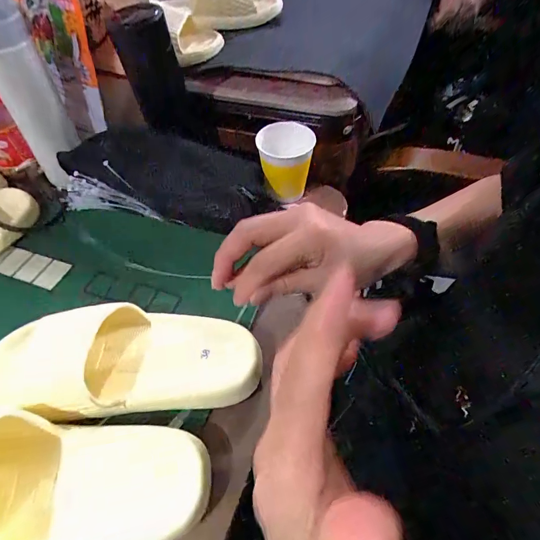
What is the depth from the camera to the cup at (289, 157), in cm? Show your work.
Edge pixels: (286, 121), (286, 203)
True size parallel to the image plane ≈ 10.8 cm
Apparent size = 203 - 121 = 82 px
Focal length ≈ 380 px
Distance = focal length * true size / apparent size = 380 * 10.8 / 82 = 50.0 cm
